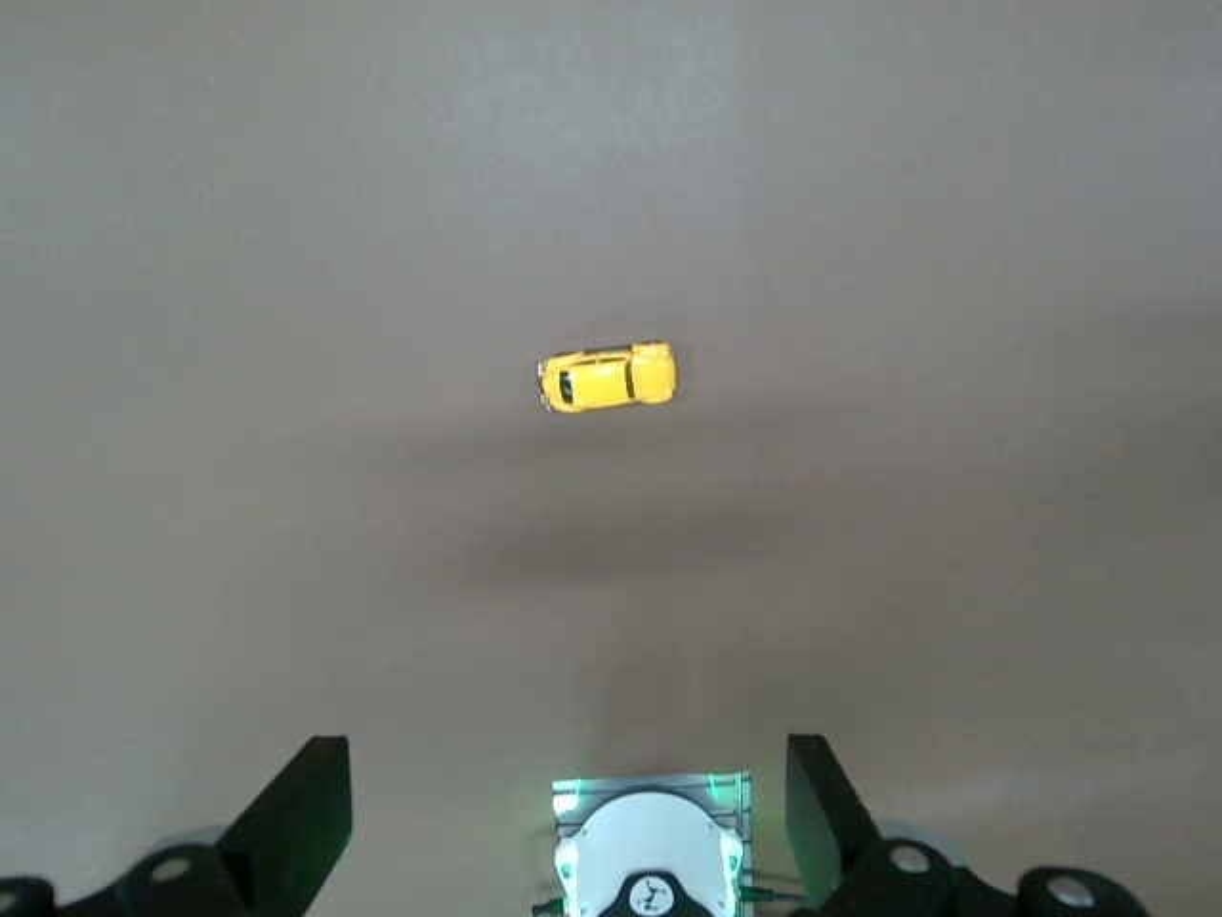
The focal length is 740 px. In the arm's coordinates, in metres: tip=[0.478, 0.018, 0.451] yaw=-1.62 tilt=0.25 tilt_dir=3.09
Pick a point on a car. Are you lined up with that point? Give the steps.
Car: at (631, 373)
Spot straight below the gripper: (602, 364)
Gap right in the image: about 0.022 m
Gap up in the image: about -0.008 m
Image right, in the arm's axes = (cos(yaw), sin(yaw)) = (cos(-1.62), sin(-1.62)) = (-0.049, -0.999)
Image up, in the arm's axes = (-sin(yaw), cos(yaw)) = (0.999, -0.049)
Move = gap right * image right + gap up * image up = 0.022 * (-0.049, -0.999) + (-0.008) * (0.999, -0.049) = (-0.009, -0.022) m
Goal = tip + move = (0.478, 0.018) + (-0.009, -0.022) = (0.469, -0.004) m
Distance to move = sqrt((-0.009)^2 + (-0.022)^2) = 0.024 m
Lined up (within 0.02 m)? 0.024 >= 0.02, so no
